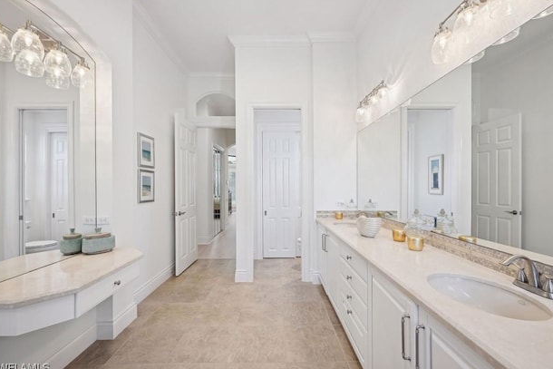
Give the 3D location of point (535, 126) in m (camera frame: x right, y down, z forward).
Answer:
(1.11, -0.25, 1.05)

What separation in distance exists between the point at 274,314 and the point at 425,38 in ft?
9.14

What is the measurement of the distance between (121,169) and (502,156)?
8.97ft

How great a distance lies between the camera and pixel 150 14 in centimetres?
285

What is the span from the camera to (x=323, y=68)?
329 cm

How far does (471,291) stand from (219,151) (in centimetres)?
673

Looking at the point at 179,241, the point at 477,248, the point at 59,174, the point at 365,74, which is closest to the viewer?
the point at 477,248

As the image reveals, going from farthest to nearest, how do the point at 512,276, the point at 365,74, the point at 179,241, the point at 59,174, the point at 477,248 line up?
the point at 179,241 > the point at 365,74 > the point at 59,174 > the point at 477,248 > the point at 512,276

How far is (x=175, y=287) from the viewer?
3.17 meters

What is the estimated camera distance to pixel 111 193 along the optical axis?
211cm

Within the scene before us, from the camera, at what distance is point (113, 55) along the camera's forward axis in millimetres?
2182

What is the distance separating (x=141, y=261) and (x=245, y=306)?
131 cm

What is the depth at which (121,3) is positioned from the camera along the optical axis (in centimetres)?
229

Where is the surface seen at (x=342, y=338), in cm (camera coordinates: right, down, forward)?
(57, 133, 211)

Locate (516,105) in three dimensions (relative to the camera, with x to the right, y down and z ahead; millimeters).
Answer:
(1117, -367, 1141)

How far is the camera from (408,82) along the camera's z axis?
213 cm

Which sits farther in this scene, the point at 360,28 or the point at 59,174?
the point at 360,28

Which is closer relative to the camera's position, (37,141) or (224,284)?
(37,141)

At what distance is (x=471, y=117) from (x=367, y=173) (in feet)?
5.36

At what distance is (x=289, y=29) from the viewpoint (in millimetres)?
3151

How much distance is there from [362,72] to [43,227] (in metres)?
3.49

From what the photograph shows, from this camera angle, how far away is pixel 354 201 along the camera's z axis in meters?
3.29
